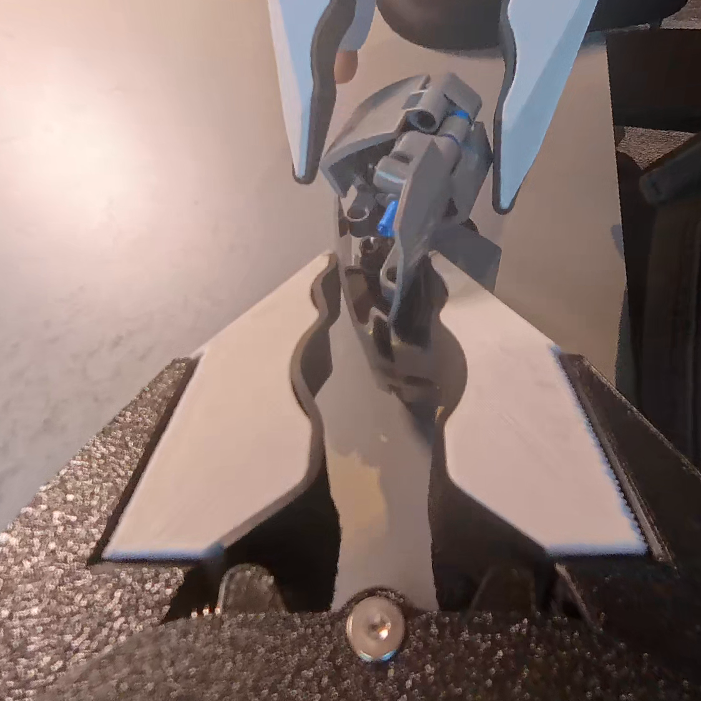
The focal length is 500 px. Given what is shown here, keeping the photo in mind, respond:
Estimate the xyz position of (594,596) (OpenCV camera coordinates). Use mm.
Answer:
(29, 28, 59)

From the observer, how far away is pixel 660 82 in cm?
31.0

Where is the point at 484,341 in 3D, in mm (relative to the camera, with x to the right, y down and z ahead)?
(27, -3, 98)

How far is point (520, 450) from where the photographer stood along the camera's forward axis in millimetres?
77

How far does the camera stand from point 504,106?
0.409 feet

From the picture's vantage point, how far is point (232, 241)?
21.8 centimetres

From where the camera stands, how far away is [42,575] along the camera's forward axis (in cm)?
6.6

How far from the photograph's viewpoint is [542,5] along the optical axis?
0.11m

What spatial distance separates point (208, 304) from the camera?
8.12 inches

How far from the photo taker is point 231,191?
0.750 feet

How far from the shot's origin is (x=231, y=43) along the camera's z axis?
272 millimetres
